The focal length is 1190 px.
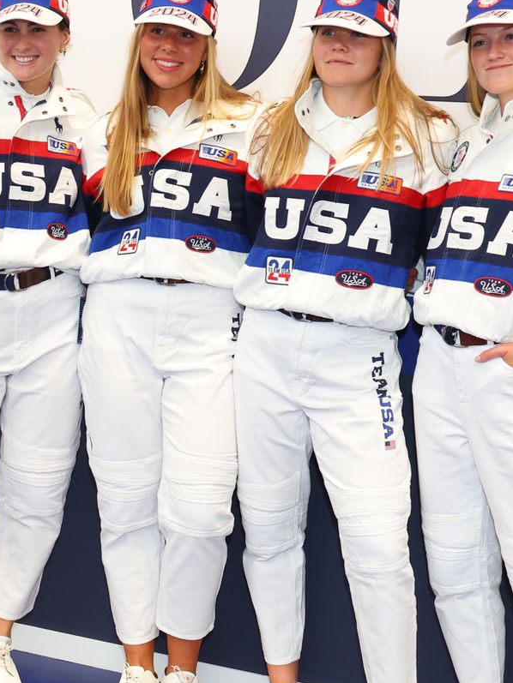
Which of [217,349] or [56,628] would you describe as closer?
[217,349]

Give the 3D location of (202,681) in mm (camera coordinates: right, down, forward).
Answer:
(-157, 983, 3418)

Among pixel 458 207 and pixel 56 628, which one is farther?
pixel 56 628

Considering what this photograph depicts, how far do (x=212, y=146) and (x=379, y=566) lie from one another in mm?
1094

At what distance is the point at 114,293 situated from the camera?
9.74ft

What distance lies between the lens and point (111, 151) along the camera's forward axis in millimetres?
2938

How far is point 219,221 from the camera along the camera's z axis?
2.93 m

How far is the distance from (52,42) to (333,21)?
80cm

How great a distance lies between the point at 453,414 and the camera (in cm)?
271

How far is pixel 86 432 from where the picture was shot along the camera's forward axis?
11.0 ft

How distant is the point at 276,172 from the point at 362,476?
0.75 metres

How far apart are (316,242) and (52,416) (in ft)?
2.88

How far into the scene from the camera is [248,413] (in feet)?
9.44

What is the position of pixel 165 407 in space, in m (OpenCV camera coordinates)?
(-0.23, 0.17, 2.98)

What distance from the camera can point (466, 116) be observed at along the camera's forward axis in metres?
2.99

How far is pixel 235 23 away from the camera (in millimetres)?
3192

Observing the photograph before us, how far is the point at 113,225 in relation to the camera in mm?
2996

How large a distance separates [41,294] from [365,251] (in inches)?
34.3

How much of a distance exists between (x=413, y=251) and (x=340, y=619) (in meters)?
1.09

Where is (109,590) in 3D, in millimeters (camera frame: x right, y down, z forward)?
(-402, 679, 3233)
